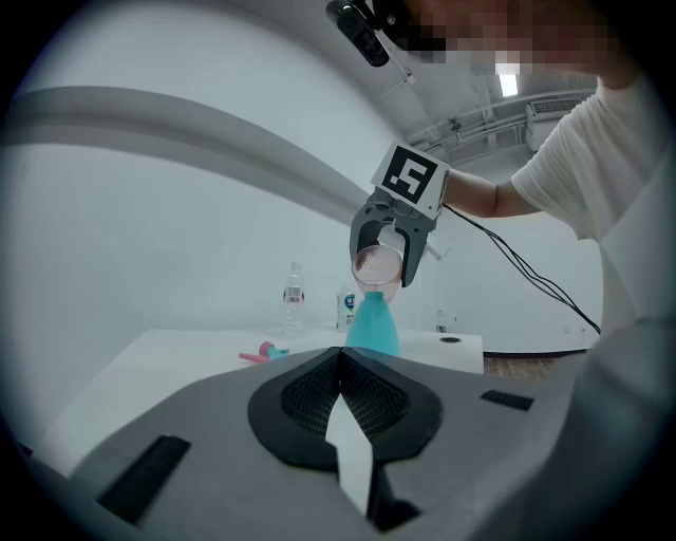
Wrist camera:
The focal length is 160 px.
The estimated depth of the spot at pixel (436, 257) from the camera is 2.158 metres.
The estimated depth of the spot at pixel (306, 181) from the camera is 0.767 metres.
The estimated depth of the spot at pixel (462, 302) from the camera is 1.926 metres.
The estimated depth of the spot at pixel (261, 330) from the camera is 0.497 metres.
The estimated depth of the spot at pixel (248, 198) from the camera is 0.568 metres.
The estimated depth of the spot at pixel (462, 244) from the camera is 2.036 metres.
